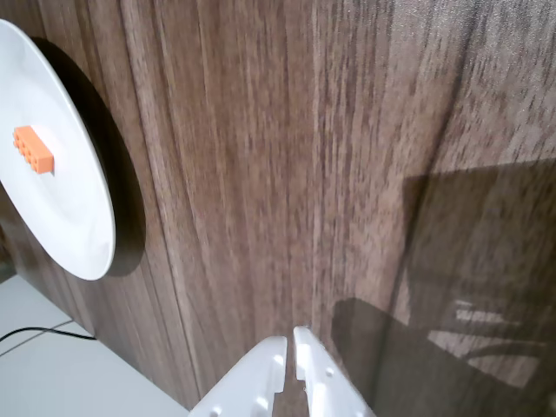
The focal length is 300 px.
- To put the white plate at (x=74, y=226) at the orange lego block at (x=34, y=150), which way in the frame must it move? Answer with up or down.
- up
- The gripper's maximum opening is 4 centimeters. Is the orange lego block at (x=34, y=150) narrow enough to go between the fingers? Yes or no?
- yes
